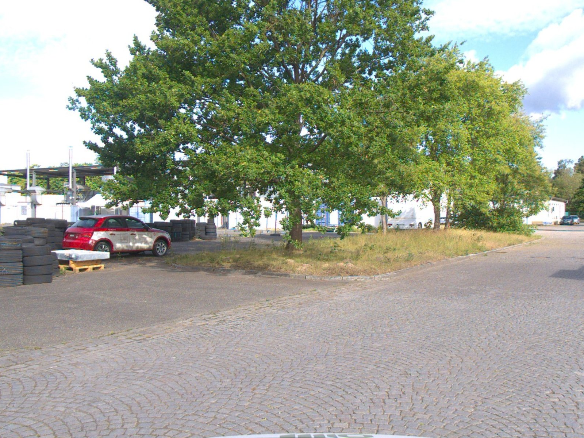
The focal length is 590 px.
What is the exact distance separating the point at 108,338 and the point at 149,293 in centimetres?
409

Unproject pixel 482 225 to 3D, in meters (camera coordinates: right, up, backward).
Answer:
(13.10, -0.41, -40.39)

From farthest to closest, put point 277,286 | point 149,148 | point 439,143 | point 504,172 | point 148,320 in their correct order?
point 504,172 → point 439,143 → point 149,148 → point 277,286 → point 148,320

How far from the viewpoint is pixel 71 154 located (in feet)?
239

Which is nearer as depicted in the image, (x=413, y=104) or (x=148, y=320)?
(x=148, y=320)

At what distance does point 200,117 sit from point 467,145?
16.8m

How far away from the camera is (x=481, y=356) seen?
6442 mm

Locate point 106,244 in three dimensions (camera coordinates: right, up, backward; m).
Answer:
(-6.13, -0.80, -19.46)

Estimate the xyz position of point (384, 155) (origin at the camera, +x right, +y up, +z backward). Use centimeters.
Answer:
(250, 165, -1594)

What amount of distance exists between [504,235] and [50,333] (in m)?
33.6

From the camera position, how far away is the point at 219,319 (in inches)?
354

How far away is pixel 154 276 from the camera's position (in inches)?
589

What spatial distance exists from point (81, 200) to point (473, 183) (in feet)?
193

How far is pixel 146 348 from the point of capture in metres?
7.03

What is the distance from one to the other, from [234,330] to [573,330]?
4.57m

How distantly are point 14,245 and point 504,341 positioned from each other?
1021 cm

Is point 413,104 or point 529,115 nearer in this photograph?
point 413,104

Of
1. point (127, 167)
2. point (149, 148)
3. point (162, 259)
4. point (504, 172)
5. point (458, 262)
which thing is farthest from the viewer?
point (504, 172)

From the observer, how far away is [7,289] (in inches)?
474

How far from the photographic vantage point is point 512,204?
126ft

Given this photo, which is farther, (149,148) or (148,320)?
(149,148)

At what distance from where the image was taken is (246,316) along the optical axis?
30.9 ft

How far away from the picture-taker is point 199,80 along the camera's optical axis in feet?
50.1
